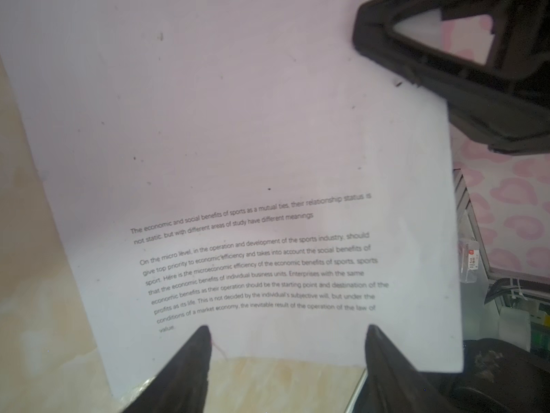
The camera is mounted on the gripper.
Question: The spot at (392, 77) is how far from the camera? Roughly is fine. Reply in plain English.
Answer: Seen from the camera, the spot at (392, 77) lies at a depth of 0.10 metres.

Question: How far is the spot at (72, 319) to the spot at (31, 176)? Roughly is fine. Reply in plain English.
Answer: The spot at (31, 176) lies at a distance from the spot at (72, 319) of about 0.08 metres.

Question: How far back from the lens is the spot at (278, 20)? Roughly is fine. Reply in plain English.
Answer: The photo places the spot at (278, 20) at a depth of 0.11 metres.

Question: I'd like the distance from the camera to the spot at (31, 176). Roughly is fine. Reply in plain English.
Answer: By my estimate, the spot at (31, 176) is 0.13 metres from the camera.

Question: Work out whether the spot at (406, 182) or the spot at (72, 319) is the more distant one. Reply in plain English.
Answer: Of the spot at (406, 182) and the spot at (72, 319), the one farther from the camera is the spot at (72, 319).

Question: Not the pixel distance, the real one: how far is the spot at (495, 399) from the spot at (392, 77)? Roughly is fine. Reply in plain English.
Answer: Measured in 3D, the distance from the spot at (495, 399) to the spot at (392, 77) is 0.27 metres.

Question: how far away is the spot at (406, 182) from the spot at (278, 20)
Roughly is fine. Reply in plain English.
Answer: The distance of the spot at (278, 20) from the spot at (406, 182) is about 0.09 metres.

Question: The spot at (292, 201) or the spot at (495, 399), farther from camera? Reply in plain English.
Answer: Comparing how far the spot at (292, 201) and the spot at (495, 399) are from the camera, the farther is the spot at (495, 399).

